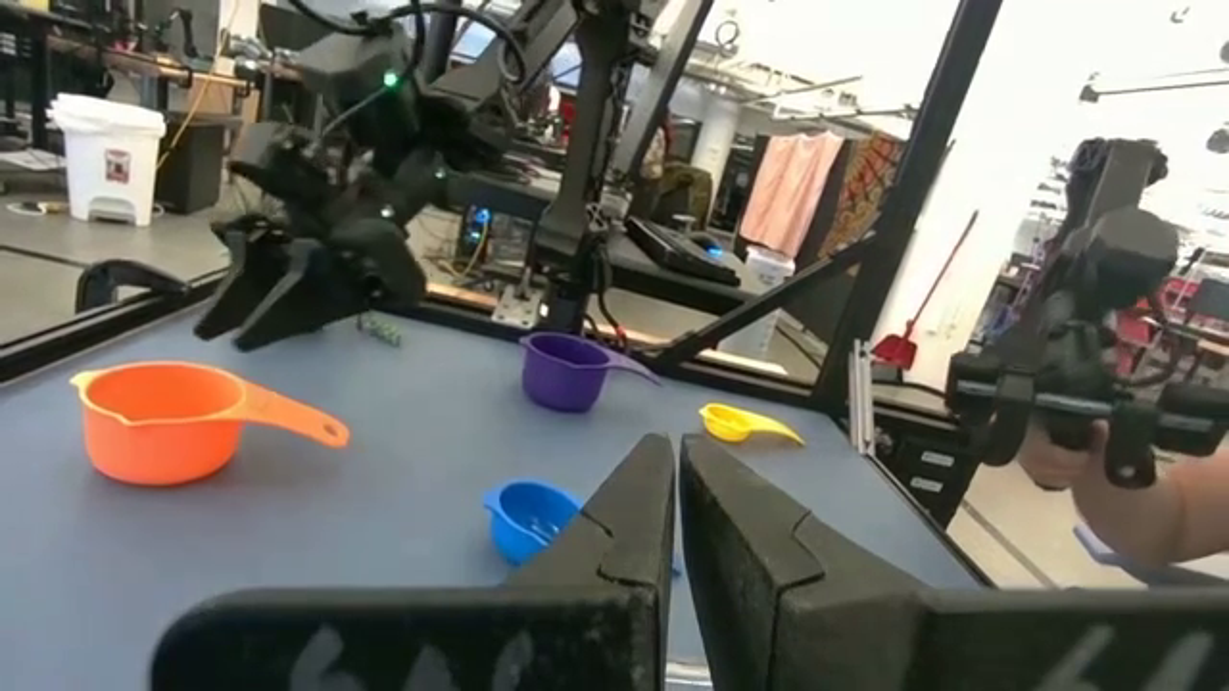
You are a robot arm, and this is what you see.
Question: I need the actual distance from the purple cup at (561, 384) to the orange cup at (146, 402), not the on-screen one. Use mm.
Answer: Estimated: 319 mm.

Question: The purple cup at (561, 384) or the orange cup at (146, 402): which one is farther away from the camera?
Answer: The purple cup is the farther one.

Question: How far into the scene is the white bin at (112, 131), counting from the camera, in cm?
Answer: 331.3 cm.

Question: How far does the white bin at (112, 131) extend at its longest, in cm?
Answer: About 63.6 cm.

